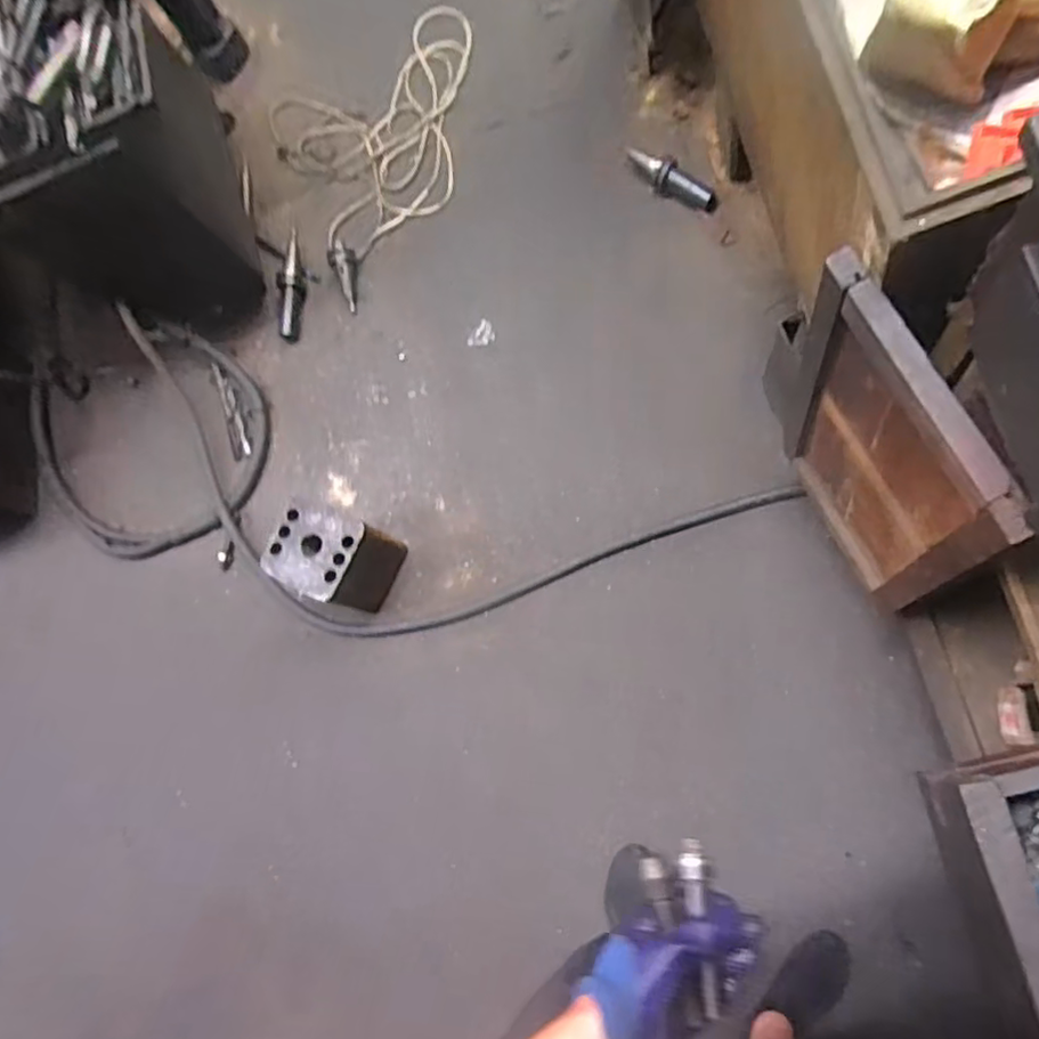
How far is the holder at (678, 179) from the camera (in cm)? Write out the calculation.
Edges: (627, 150), (713, 213)
Actual size ≈ 21.2 cm
Apparent size = √((713 − 627)² + (213 − 150)²) = 107 px
Focal length ≈ 680 px
Depth = focal length × actual size / apparent size = 680 × 21.2 / 107 = 134.7 cm
